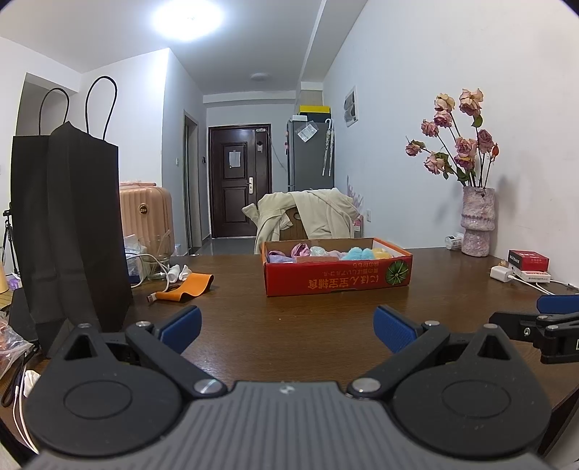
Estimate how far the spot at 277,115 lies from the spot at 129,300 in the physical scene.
482 cm
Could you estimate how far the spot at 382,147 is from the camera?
175 cm
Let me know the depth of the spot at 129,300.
48 cm
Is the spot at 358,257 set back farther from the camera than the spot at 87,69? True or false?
False
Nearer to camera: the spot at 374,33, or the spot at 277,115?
The spot at 374,33
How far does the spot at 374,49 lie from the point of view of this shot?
159 cm
